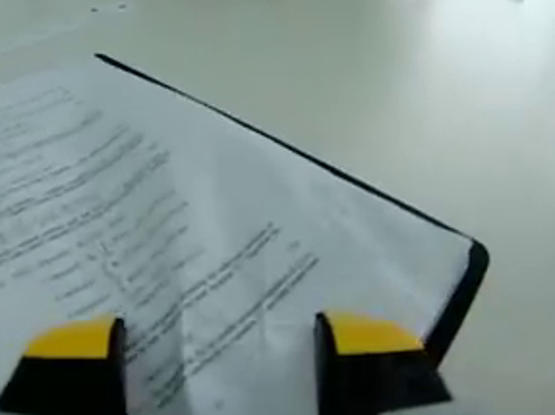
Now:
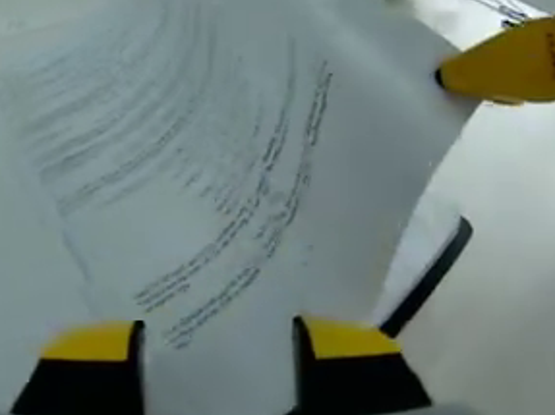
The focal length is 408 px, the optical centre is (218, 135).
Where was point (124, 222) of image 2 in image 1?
out of view
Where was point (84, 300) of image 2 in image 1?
out of view
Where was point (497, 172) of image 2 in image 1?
[508, 159]
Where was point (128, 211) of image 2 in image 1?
out of view
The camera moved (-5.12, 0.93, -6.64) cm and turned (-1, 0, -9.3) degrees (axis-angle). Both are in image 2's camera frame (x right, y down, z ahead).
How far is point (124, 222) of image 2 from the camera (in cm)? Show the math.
Same point in image 1: out of view, so can't triangulate
Estimated depth ~ 18.3 cm
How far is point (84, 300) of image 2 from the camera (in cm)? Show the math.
Same point in image 1: out of view, so can't triangulate
Estimated depth ~ 14.8 cm
